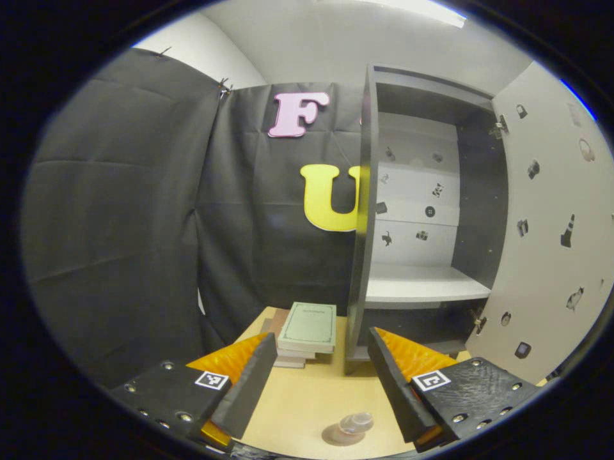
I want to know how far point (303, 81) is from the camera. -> about 88 cm
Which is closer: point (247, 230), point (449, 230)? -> point (449, 230)
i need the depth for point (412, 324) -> about 56 cm
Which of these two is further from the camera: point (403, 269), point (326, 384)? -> point (403, 269)
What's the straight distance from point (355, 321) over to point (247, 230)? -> about 67 cm
